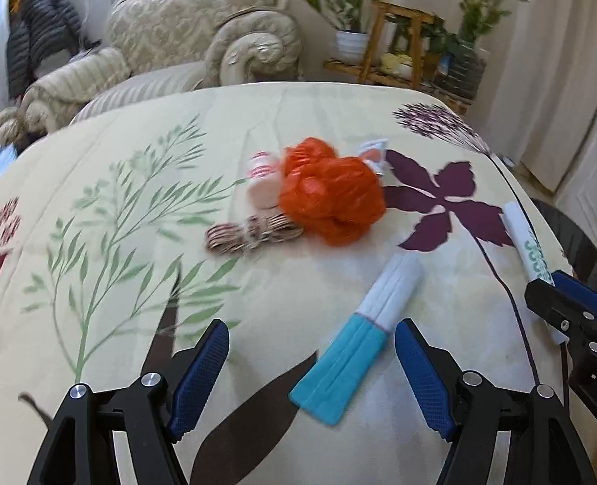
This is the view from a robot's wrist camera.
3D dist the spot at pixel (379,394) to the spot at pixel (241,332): 2.8 inches
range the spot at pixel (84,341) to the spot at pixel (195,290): 3.1 inches
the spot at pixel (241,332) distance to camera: 4.9 inches
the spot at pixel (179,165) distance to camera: 8.4 inches
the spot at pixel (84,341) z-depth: 4.5 inches
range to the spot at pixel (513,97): 39.8 inches
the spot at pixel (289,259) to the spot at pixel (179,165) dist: 5.4 inches
